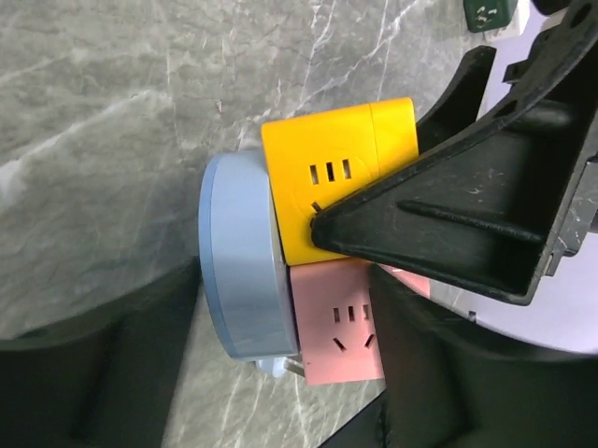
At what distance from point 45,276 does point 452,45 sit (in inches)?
21.76

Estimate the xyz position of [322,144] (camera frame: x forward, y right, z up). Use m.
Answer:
(0.136, 0.009, 0.031)

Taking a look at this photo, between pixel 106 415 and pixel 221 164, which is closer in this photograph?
pixel 106 415

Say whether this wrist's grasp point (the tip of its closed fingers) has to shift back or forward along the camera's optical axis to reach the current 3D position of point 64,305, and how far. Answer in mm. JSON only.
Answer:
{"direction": "forward", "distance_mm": 29}

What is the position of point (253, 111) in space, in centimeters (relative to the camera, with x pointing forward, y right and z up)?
(25.4, -3.1, 8.0)

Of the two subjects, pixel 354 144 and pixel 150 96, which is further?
pixel 150 96

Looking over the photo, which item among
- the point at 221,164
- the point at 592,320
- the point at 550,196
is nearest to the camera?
the point at 550,196

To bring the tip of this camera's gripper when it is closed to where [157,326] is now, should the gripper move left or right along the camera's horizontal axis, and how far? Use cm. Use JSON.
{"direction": "left", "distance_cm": 3.5}

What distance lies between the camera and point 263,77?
0.842 ft

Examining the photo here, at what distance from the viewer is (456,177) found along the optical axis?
129mm

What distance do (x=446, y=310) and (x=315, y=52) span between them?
25.9 cm

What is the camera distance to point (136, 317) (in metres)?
0.092

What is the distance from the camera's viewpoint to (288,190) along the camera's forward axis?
0.140 m

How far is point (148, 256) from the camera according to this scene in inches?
8.18

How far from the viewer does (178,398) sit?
0.234m

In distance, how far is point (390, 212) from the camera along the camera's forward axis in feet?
0.440

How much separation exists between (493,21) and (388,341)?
586 mm

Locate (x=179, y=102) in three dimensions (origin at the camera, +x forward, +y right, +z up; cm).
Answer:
(21.2, -6.9, 7.2)

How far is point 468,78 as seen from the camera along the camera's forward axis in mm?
185

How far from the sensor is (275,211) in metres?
0.145

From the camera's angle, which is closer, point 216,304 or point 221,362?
point 216,304

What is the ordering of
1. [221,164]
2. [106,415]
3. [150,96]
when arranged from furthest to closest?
[150,96] > [221,164] > [106,415]

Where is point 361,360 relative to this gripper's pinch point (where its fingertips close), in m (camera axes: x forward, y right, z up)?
(0.009, 0.033, -0.041)

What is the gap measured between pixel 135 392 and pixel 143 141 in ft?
0.477

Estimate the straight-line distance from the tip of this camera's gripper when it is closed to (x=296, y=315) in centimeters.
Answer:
2.2

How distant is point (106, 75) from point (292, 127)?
11.1 centimetres

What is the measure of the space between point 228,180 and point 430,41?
42.5 cm
